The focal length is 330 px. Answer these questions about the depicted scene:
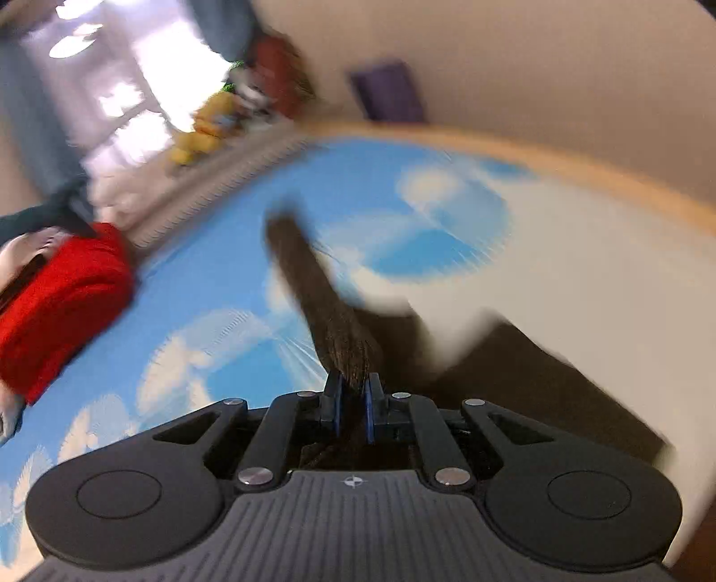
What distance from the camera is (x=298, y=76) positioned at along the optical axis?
116.0 centimetres

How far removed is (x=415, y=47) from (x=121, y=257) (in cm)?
122.6

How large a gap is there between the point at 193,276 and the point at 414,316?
0.60 meters

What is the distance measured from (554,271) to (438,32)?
0.95 m

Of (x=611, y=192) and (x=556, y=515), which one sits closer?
(x=556, y=515)

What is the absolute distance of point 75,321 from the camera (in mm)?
693

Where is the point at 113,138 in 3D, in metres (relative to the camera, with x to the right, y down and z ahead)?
(-1.543, -1.034, 1.525)

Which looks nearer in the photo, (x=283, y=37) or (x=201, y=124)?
(x=283, y=37)

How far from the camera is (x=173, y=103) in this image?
5.300 ft

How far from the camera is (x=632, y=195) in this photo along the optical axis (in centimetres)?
37.2

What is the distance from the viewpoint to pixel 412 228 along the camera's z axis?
0.55m

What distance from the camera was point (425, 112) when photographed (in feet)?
3.76

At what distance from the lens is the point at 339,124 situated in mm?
1190

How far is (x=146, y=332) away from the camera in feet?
2.19

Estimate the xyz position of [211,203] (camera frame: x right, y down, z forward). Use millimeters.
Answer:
(-563, -379, 1188)

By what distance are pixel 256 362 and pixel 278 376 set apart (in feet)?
0.17

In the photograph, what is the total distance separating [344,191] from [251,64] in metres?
1.27

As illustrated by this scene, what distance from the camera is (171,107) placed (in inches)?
64.00

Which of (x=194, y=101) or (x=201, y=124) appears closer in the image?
(x=201, y=124)

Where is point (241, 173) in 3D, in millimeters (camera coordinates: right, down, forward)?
(-480, -533, 1279)

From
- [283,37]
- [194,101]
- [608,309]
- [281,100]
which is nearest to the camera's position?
[608,309]

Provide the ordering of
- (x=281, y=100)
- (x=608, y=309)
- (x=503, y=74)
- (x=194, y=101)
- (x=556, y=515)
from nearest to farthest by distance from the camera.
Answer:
1. (x=556, y=515)
2. (x=608, y=309)
3. (x=503, y=74)
4. (x=281, y=100)
5. (x=194, y=101)

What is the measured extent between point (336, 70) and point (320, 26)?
8.84 inches
